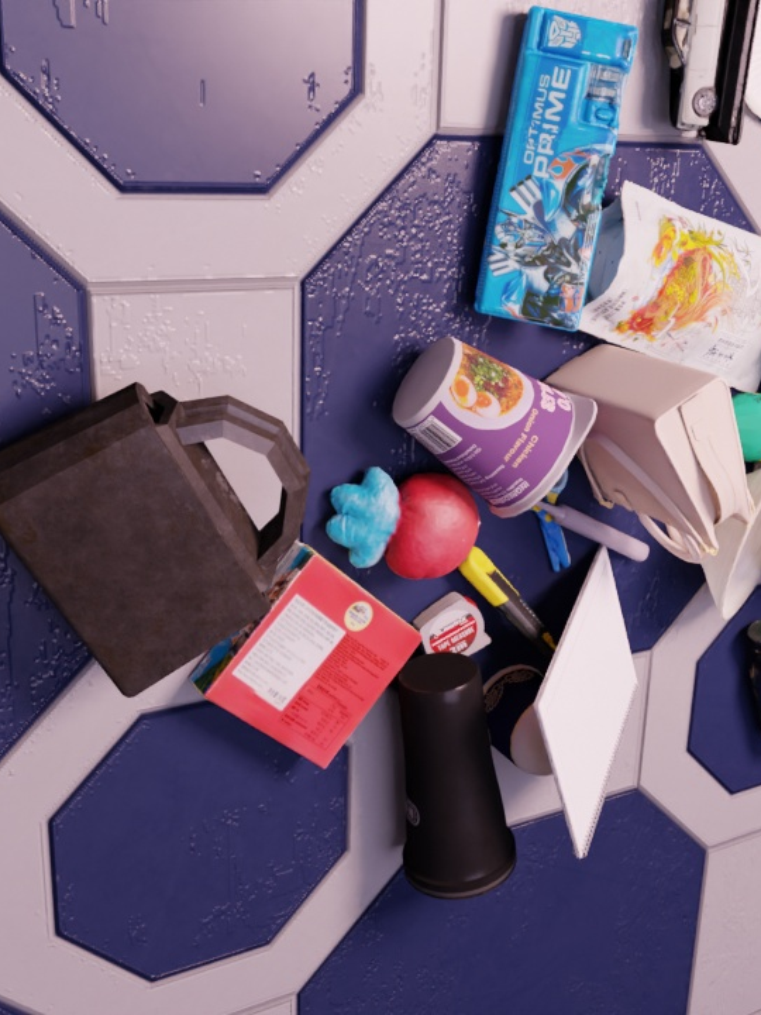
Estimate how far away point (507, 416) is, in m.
1.004
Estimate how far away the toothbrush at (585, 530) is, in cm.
120.7
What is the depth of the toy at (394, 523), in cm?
108.8
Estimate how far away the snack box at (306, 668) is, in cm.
108.4
